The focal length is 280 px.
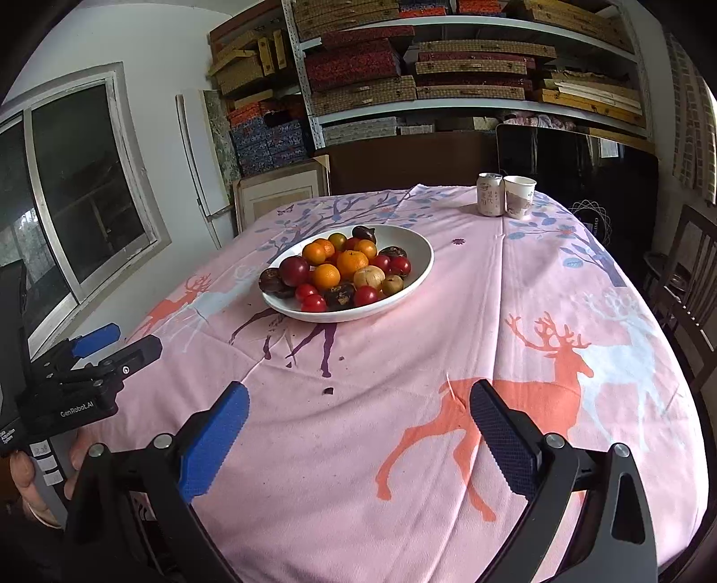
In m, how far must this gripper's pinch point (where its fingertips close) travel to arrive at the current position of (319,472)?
0.113

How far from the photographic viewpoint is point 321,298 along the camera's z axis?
0.343m

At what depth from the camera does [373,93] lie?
40.99 inches

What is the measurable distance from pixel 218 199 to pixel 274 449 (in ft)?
5.527

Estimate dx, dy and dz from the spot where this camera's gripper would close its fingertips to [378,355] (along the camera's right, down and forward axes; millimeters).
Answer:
(18, 15, 159)

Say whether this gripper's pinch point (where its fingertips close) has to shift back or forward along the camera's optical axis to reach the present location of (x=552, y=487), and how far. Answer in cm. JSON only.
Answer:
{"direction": "back", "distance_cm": 8.5}

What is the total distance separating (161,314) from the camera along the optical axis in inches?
17.14

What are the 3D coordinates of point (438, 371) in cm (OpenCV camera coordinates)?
(7.5, 6.2, 25.1)

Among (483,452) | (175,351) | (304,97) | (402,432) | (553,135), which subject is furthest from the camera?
(304,97)

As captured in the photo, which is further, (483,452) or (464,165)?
(464,165)

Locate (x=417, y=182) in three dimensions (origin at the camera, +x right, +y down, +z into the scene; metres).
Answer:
(0.283, -0.613, 1.254)

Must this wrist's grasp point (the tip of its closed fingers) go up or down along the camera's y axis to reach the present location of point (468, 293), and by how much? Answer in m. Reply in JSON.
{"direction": "up", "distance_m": 0.053}

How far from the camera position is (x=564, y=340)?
0.785 feet

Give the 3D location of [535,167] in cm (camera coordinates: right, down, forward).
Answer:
(77.9, -62.0, 93.6)

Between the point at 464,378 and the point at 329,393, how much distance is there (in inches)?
5.07

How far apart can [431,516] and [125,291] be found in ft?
4.688

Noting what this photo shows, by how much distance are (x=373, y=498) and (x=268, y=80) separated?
6.225ft

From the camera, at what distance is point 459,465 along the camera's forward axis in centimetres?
17.1

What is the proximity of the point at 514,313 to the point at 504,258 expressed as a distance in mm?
139

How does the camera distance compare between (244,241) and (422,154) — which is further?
(422,154)

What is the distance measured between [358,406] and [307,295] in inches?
6.79

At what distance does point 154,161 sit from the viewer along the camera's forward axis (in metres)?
0.997

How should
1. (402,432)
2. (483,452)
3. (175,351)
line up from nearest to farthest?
(483,452) < (402,432) < (175,351)

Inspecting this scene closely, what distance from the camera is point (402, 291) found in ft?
1.018

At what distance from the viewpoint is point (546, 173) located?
36.50 inches

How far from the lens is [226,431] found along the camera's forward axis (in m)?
0.084

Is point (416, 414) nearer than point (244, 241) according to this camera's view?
Yes
